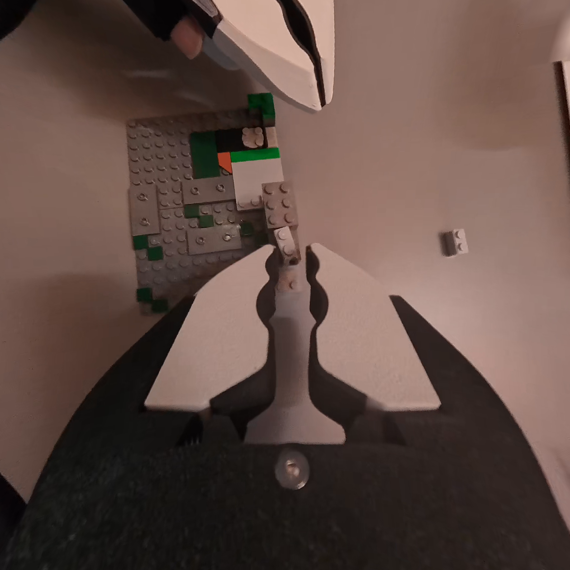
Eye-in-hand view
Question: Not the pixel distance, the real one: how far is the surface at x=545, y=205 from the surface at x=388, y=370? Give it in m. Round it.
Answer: approx 0.21 m

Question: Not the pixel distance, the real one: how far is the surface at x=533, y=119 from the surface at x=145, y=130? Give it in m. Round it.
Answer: approx 0.28 m

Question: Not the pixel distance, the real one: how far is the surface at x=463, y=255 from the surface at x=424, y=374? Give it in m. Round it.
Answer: approx 0.15 m

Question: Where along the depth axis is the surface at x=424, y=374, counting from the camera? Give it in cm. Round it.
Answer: 7 cm or so.

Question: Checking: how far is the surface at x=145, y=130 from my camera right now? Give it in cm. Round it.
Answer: 19 cm, roughly.

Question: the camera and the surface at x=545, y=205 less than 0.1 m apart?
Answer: Nope.

